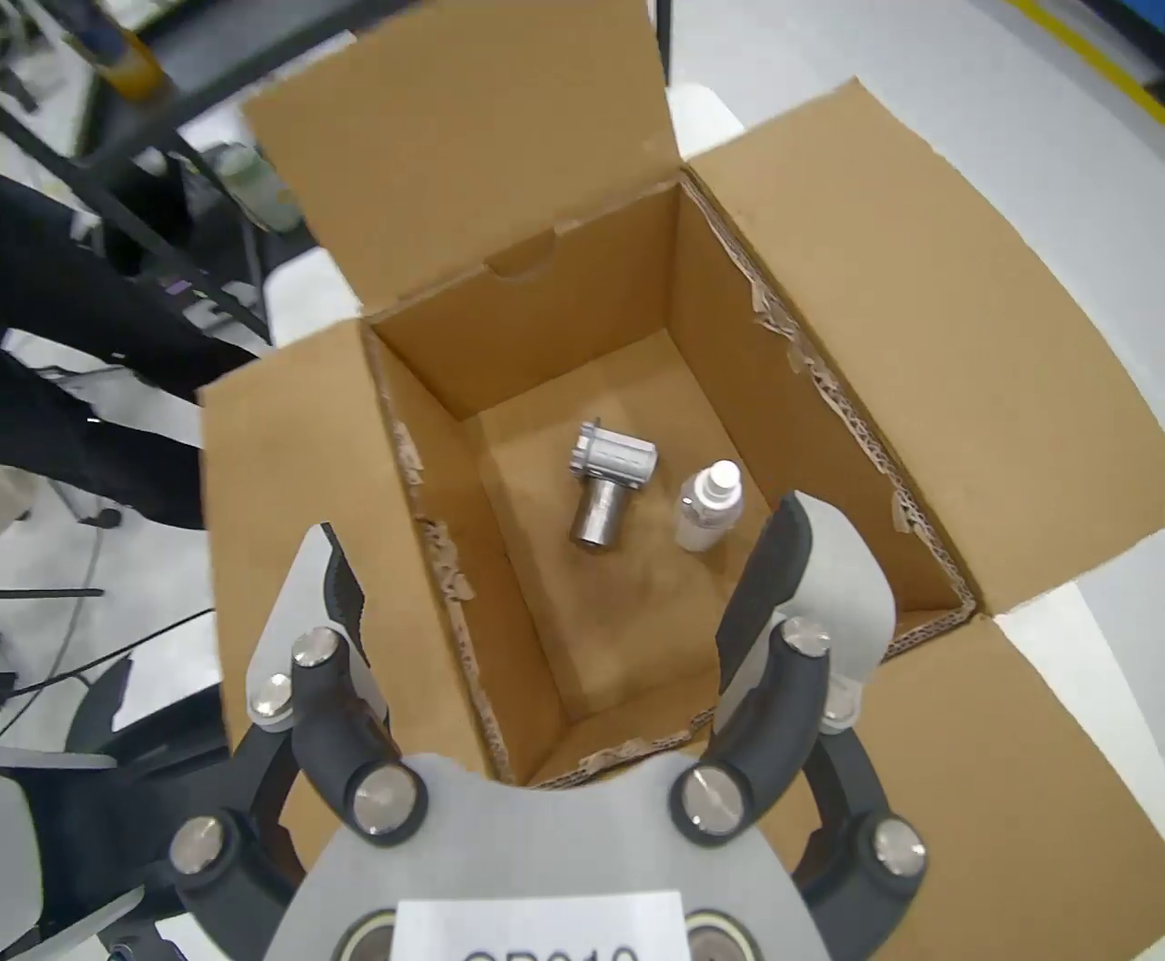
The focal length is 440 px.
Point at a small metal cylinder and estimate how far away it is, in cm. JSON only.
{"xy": [604, 499], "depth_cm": 34.3}
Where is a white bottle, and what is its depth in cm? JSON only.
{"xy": [710, 505], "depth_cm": 25.6}
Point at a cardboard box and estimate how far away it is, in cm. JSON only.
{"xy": [811, 305], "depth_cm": 23.1}
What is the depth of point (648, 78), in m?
0.250
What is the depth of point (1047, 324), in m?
0.201
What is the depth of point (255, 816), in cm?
6.9
